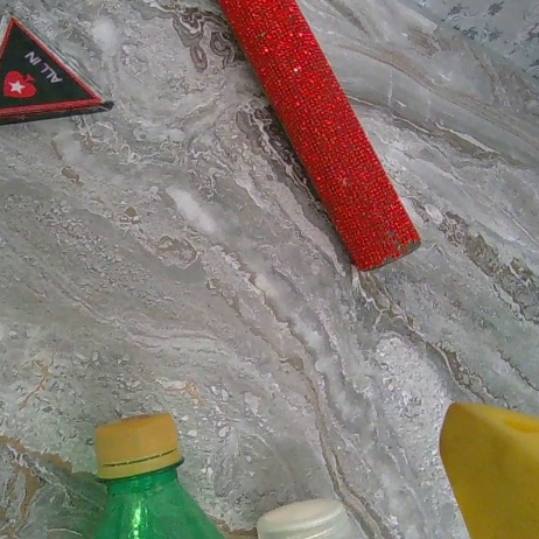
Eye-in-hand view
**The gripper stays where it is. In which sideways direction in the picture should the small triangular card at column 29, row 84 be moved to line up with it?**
right

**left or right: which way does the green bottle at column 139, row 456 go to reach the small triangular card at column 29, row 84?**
left

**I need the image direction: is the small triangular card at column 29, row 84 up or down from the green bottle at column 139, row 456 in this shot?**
up

